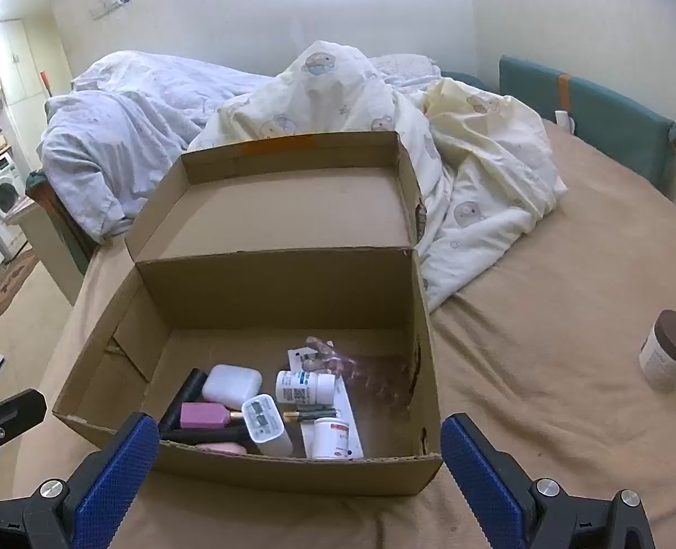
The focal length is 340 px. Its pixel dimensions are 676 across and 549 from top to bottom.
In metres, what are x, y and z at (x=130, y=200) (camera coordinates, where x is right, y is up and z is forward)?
(-0.426, 0.170, 0.607)

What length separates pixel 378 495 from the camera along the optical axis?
216 millimetres

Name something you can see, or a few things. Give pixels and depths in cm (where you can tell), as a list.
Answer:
- brown-lidded jar [670, 357]
- cardboard box [284, 469]: 17.4 cm
- tan bedsheet [554, 379]: 27.4 cm
- rounded white case [233, 384]: 29.1 cm

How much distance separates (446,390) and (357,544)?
0.158 m

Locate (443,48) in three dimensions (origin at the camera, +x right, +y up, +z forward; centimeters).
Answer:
(58.5, 121.7, 146.3)

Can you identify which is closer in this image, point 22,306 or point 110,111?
point 110,111

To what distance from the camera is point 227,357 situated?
0.340m

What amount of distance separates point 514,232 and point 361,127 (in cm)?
25.6

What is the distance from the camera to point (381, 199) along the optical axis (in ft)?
1.169

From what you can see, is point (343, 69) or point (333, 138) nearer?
point (333, 138)

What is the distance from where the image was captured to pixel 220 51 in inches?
52.81

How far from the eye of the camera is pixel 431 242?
1.367 feet

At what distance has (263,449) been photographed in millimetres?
234

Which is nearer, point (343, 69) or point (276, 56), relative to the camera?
point (343, 69)

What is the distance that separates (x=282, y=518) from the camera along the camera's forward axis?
0.209m

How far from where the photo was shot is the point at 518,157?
47.7 centimetres

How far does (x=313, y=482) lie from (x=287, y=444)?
57 mm

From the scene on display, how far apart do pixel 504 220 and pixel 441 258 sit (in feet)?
0.400
